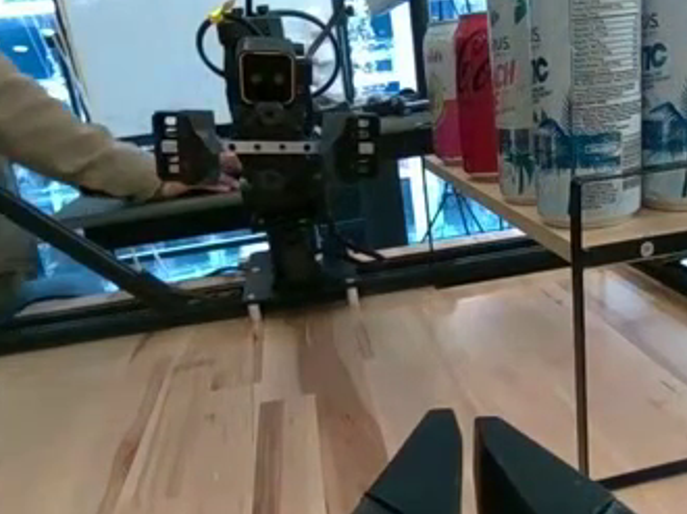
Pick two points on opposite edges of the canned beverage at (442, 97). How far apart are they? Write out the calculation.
True size ≈ 11.9 cm
Opposite edges: (440, 21), (445, 160)
Apparent size = sqrt((445 - 440)^2 + (160 - 21)^2) = 139 px
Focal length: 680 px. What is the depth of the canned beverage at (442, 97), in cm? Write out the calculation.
Depth = focal length * true size / apparent size = 680 * 11.9 / 139 = 58.2 cm
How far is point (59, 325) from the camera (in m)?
0.730
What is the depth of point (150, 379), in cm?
61.0
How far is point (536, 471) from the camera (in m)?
0.083
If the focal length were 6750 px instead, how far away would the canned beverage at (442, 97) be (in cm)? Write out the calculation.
Depth = focal length * true size / apparent size = 6750 * 11.9 / 139 = 577.9 cm
